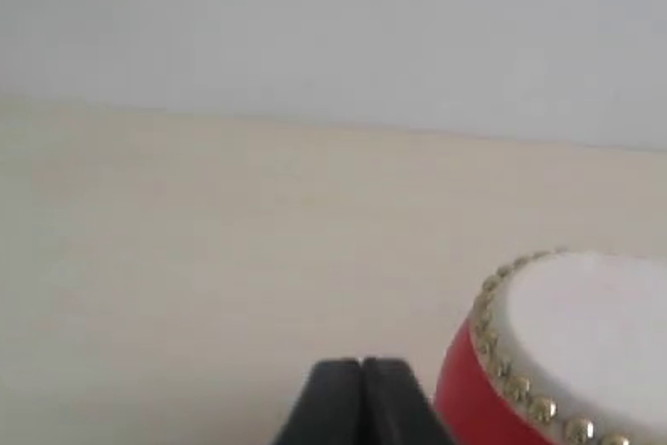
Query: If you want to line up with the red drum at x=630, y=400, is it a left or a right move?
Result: right
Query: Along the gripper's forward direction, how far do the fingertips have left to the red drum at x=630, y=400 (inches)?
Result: 4.7
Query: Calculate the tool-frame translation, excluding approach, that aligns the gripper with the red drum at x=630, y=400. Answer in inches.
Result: right 3.3 and down 3.0
